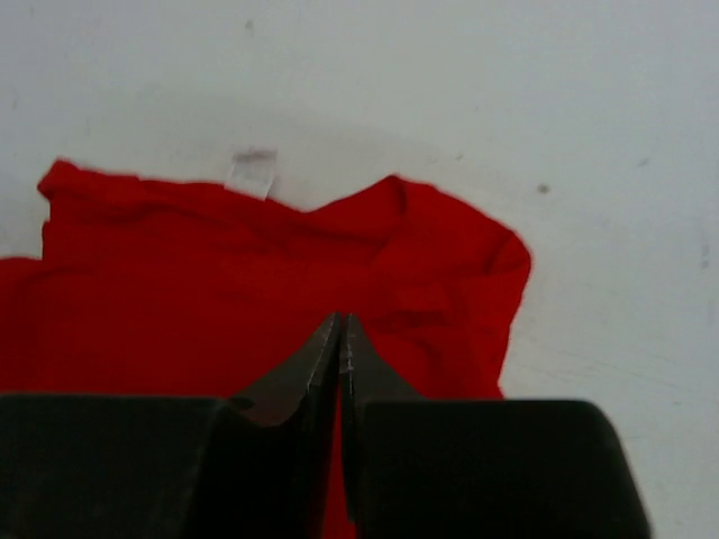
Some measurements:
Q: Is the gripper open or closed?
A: Closed, or nearly so
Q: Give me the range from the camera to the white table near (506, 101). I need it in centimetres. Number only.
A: 27.3
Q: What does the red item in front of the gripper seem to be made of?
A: It seems to be made of soft fabric.
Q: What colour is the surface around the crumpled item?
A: The surface is white or pale grey.
